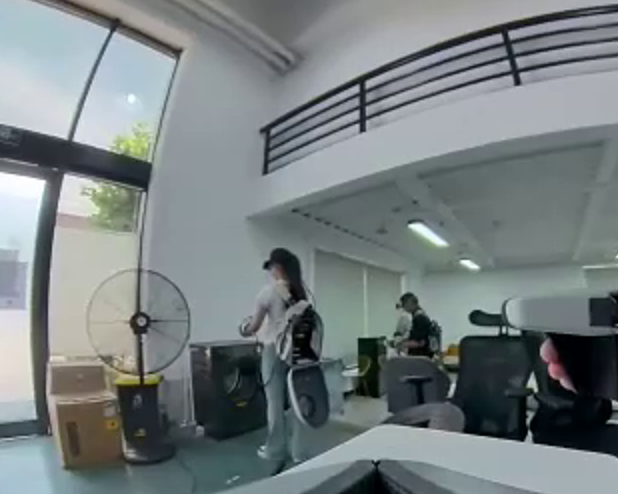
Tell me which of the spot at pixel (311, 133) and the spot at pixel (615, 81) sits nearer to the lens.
the spot at pixel (615, 81)
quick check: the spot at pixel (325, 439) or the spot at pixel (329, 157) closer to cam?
the spot at pixel (325, 439)
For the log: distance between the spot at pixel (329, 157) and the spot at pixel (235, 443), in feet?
10.1 feet
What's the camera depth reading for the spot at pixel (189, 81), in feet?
12.5 feet
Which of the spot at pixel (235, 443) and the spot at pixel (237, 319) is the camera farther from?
the spot at pixel (237, 319)
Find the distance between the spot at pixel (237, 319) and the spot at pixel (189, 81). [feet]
10.2 feet
